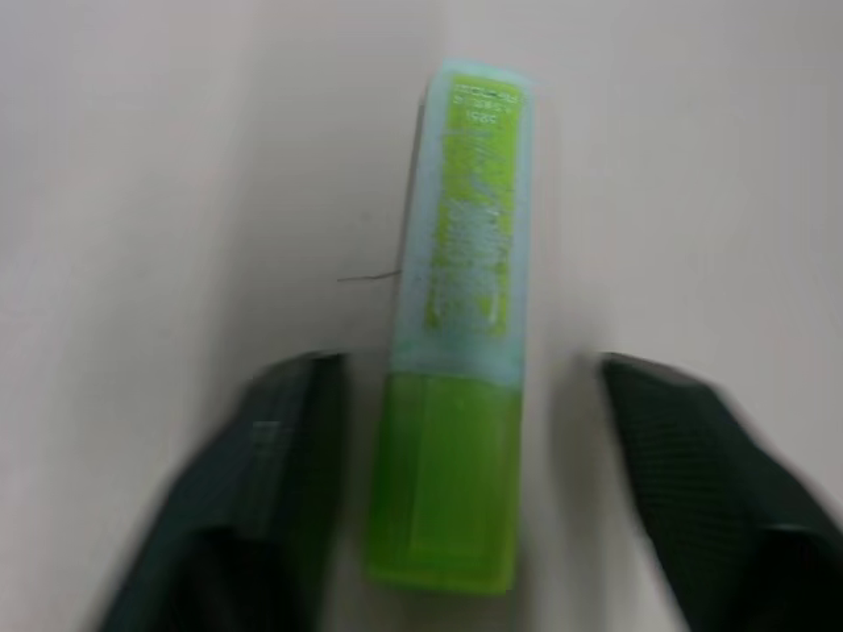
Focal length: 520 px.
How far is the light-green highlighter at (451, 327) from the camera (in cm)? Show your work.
Physical size ≈ 2.3 cm
Edges: (394, 324), (525, 333)
Size in the image = √((525 - 394)² + (333 - 324)²) = 131 px
Depth = focal length · physical size / size in the image = 520 · 2.3 / 131 = 9.1 cm
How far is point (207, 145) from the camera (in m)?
0.11
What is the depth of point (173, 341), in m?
0.10
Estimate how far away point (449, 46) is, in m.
0.13
